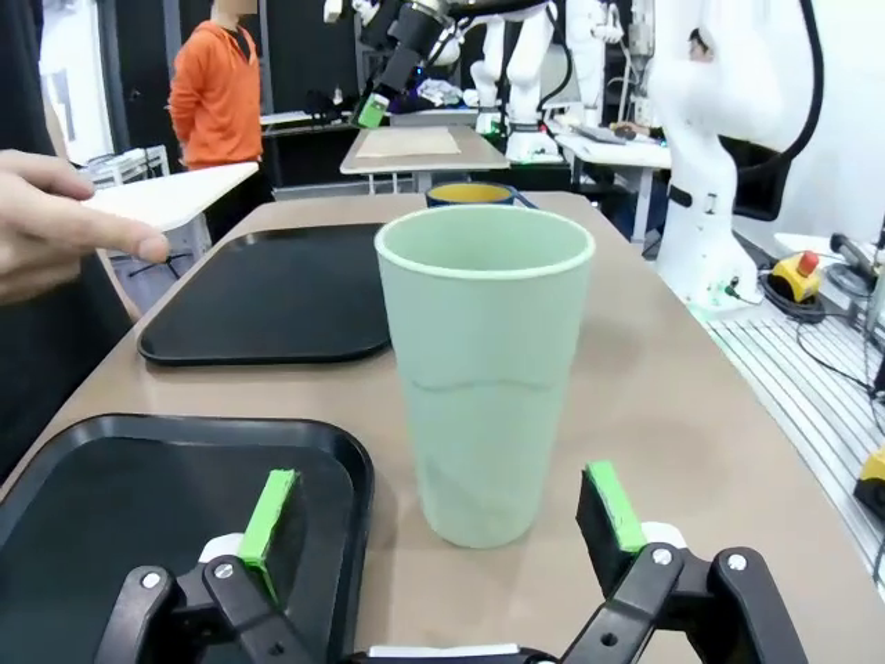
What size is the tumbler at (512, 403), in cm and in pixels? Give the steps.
Physical size ≈ 16.5 cm
Opposite edges: (477, 204), (533, 521)
Apparent size = √((533 − 477)² + (521 − 204)²) = 322 px
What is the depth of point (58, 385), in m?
0.377
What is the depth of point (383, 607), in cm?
21.9
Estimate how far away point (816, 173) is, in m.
2.181
